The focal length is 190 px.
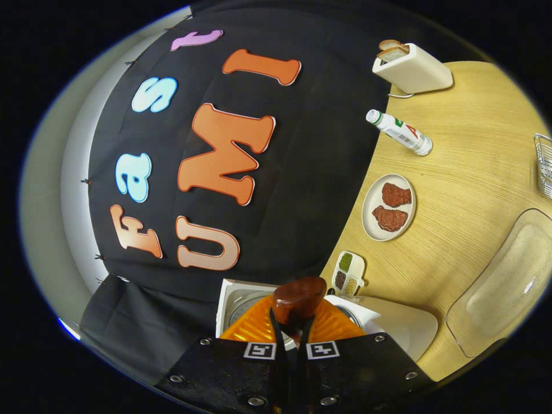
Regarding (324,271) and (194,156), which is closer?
(194,156)

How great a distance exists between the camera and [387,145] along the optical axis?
480 millimetres

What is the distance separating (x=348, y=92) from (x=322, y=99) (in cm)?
11.2

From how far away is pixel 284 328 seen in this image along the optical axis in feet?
0.299

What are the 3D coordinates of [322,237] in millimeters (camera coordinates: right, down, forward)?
(201, 151, 761)

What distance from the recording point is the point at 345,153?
0.617m

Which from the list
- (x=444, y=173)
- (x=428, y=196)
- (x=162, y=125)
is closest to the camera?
(x=444, y=173)

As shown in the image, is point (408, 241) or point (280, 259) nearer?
point (408, 241)

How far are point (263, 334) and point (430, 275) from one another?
1.216 feet

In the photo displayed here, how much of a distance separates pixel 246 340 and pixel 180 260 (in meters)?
0.831

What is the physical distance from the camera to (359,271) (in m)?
0.483

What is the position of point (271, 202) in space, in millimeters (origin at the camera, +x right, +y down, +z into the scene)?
(-16, -20, 673)

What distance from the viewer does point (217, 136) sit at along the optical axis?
1.829ft

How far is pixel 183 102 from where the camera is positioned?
19.42 inches

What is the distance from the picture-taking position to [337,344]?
58mm

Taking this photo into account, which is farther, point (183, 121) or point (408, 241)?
point (183, 121)

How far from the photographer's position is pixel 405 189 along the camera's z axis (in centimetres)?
36.9

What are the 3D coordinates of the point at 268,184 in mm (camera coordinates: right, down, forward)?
(-28, -89, 646)

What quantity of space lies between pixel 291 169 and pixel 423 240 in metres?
0.483

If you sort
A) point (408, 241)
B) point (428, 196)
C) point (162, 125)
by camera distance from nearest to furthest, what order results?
1. point (428, 196)
2. point (408, 241)
3. point (162, 125)

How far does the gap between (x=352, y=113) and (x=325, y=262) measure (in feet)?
2.470

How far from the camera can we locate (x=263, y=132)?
1.860 feet

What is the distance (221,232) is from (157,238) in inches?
12.70
